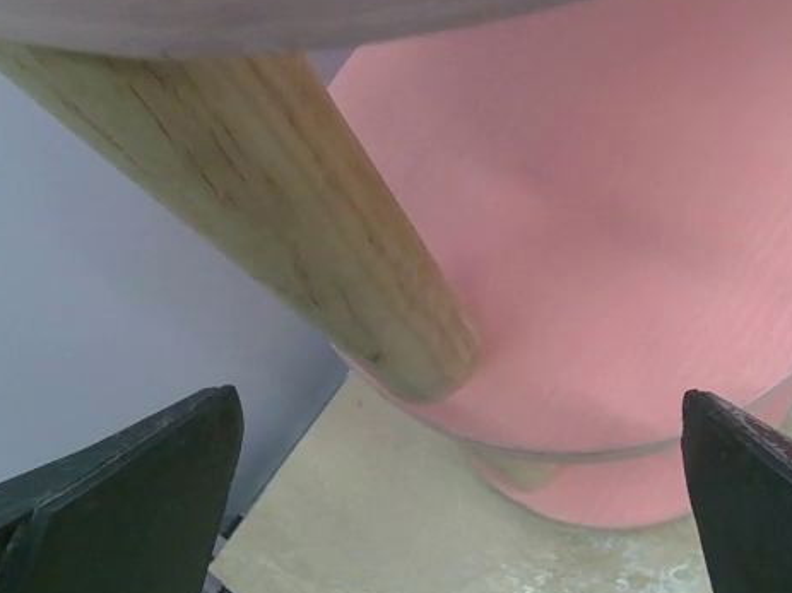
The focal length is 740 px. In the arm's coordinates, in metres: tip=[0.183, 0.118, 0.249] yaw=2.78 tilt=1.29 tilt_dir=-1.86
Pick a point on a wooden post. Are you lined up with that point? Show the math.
Wooden post: pixel (226, 135)
Going straight down, the gripper lands at: (458, 401)
Gap right in the picture ≈ -0.013 m
Gap up in the picture ≈ 0.015 m
Picture right, in the arm's axes = (cos(yaw), sin(yaw)) = (cos(2.78), sin(2.78)) = (-0.935, 0.354)
Picture up, in the arm's axes = (-sin(yaw), cos(yaw)) = (-0.354, -0.935)
Move = gap right * picture right + gap up * picture up = -0.013 * (-0.935, 0.354) + 0.015 * (-0.354, -0.935) = (0.007, -0.019) m
Goal = tip + move = (0.183, 0.118) + (0.007, -0.019) = (0.190, 0.099) m
Length of the move = sqrt(0.007^2 + (-0.019)^2) = 0.02025 m
Lined up (within 0.02 m)? 0.02025 >= 0.02, so no
